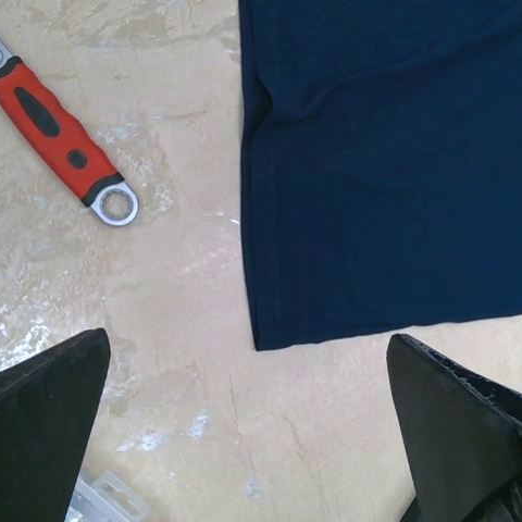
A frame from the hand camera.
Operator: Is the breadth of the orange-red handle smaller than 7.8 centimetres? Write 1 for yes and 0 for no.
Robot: 1
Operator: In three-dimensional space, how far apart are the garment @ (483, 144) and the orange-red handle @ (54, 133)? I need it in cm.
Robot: Close to 36.3 centimetres.
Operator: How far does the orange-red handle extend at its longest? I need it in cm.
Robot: 10.3 centimetres end to end.
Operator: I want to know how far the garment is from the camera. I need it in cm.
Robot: Looks like 43.2 centimetres.
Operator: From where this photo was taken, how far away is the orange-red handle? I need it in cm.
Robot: Looks like 32.1 centimetres.
